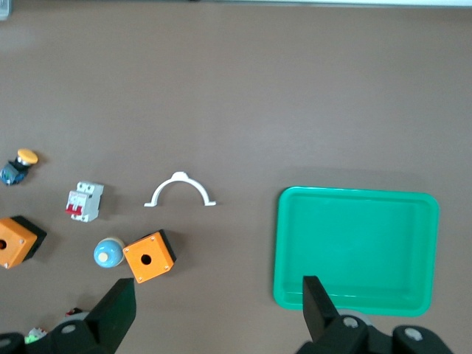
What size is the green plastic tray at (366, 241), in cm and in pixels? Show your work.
Physical span: about 33.1 cm
Opposite edges: (276, 246), (435, 255)
Apparent span = sqrt((435 - 276)^2 + (255 - 246)^2) = 159 px
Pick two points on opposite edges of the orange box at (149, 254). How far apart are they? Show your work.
Physical span: about 8.1 cm
Opposite edges: (142, 238), (158, 275)
Apparent span = sqrt((158 - 142)^2 + (275 - 238)^2) = 40 px
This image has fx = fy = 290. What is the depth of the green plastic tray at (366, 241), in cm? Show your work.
Depth = focal length * physical span / apparent span = 290 * 33.1 / 159 = 60.4 cm
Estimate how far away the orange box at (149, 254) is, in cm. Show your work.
Depth = focal length * physical span / apparent span = 290 * 8.1 / 40 = 58.7 cm
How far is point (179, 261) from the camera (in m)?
0.631
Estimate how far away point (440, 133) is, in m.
0.604
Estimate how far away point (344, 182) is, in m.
0.614
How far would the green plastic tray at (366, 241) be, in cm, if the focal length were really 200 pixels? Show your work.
Depth = focal length * physical span / apparent span = 200 * 33.1 / 159 = 41.6 cm
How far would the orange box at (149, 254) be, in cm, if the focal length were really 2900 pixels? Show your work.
Depth = focal length * physical span / apparent span = 2900 * 8.1 / 40 = 587.2 cm
